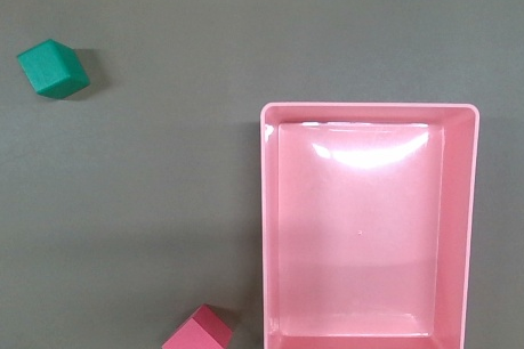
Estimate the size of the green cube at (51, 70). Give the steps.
Actual span ~ 6.3 cm
Edge pixels: (30, 82), (77, 57)
Span in pixels = sqrt((77 - 30)**2 + (82 - 57)**2) = 53 px
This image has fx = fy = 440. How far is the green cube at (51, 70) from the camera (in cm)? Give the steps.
Distance = focal length * actual span / span in pixels = 440 * 6.3 / 53 = 52.3 cm
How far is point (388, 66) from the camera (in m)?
0.56
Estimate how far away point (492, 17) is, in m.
0.55
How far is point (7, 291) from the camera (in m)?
0.62
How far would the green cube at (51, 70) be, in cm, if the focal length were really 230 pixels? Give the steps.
Distance = focal length * actual span / span in pixels = 230 * 6.3 / 53 = 27.3 cm
